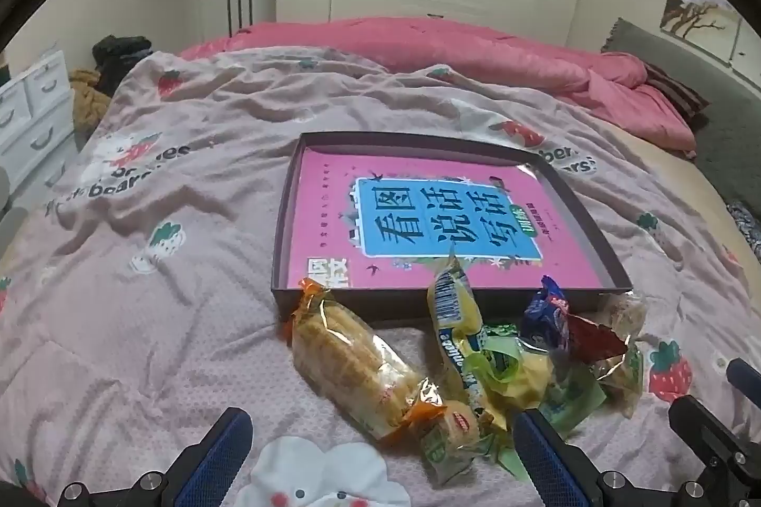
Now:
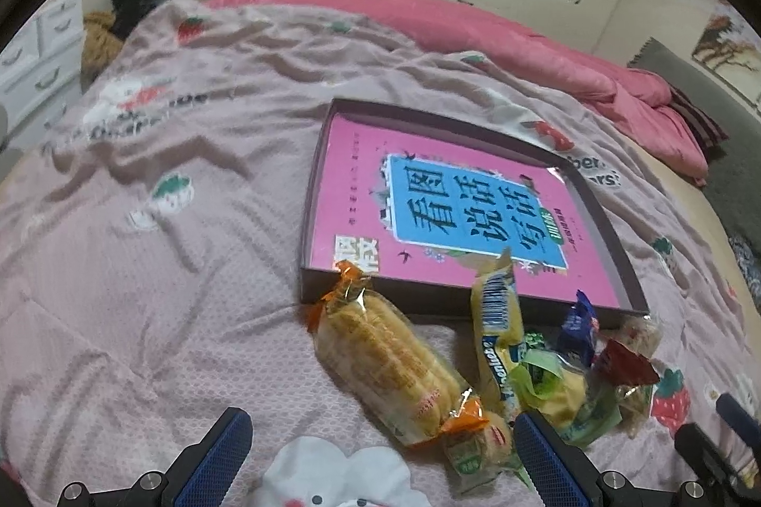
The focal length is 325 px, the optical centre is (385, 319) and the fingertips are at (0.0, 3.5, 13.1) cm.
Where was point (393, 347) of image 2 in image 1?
[351, 348]
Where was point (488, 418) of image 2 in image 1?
[447, 405]
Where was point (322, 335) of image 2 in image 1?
[295, 346]
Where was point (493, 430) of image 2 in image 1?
[455, 416]
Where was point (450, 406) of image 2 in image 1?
[408, 397]
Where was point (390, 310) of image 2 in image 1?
[349, 316]
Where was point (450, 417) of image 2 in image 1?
[410, 406]
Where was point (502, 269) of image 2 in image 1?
[449, 265]
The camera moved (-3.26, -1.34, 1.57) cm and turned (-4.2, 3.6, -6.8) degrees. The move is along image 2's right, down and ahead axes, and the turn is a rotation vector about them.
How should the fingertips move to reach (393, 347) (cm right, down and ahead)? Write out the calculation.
Match in image 1: (351, 348)
Lens distortion: small
With the camera's turn undone = (351, 348) rotated by (4.2, -3.6, 6.8) degrees = (329, 319)
Parallax in x = 329 - 393 = -64 px
Pixels from centre = 329 - 385 = -56 px
Depth = (focal length * move right - pixels from centre * move ahead) / parallax = (325 * (-3.26) - (-56) * 1.57) / (-64) = (-1059.5 - (-87.92)) / (-64) = -971.58 / (-64) = 15.2 cm
Right of the camera = (x - centre x) * depth / focal length = (393 - 385) * 15.2 / 325 = 0.4 cm
Down from the camera = (y - centre y) * depth / focal length = (347 - 319) * 15.2 / 325 = 1.3 cm
Offset = (right, down, depth) - fingertips = (0.4, 1.3, 15.2) - (0.0, 3.5, 13.1) = (0.4, -2.2, 2.1) cm
Between the fingers? no
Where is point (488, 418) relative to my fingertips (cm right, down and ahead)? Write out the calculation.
Match in image 1: (447, 405)
Lens distortion: small
With the camera's turn undone = (447, 405) rotated by (4.2, -3.6, 6.8) degrees = (416, 385)
Parallax in x = 416 - 488 = -72 px
Pixels from centre = 416 - 385 = 31 px
Depth = (focal length * move right - pixels from centre * move ahead) / parallax = (325 * (-3.26) - 31 * 1.57) / (-72) = (-1059.5 - 48.67) / (-72) = -1108.17 / (-72) = 15.4 cm
Right of the camera ~ 5.2 cm
Down from the camera ~ 5.0 cm
Offset = (right, down, depth) - fingertips = (5.2, 5.0, 15.4) - (0.0, 3.5, 13.1) = (5.2, 1.5, 2.3) cm
Between the fingers? no
